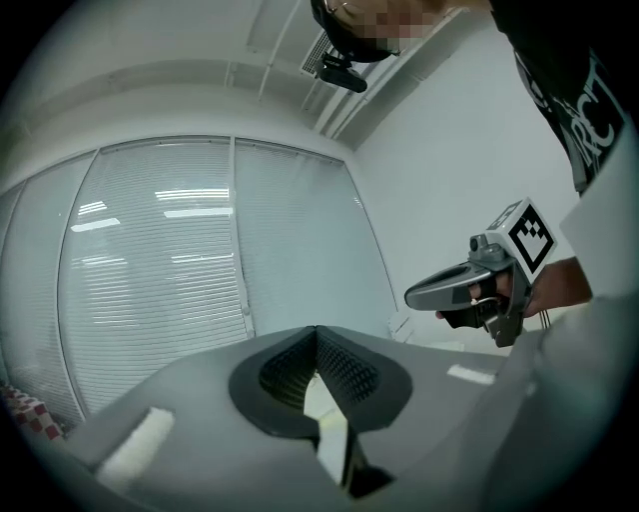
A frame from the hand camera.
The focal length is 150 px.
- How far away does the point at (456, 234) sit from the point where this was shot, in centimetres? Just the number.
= 84.5
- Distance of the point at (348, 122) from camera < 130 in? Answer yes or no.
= yes
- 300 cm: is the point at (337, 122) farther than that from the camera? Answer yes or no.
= no
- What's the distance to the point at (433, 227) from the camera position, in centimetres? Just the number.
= 97.1
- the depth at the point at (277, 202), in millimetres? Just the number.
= 905
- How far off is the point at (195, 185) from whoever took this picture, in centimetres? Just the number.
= 65.7
